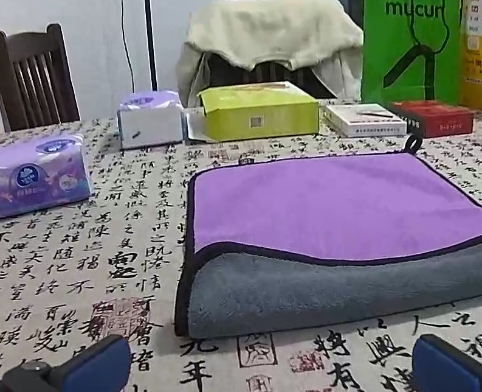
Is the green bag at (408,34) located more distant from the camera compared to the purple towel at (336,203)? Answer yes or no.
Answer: Yes
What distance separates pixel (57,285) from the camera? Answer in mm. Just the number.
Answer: 339
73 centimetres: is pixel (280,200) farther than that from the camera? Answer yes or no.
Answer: No
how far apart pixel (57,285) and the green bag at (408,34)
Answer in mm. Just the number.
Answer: 705
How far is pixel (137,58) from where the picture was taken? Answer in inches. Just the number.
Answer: 73.9
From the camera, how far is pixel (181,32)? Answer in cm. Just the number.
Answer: 195.7
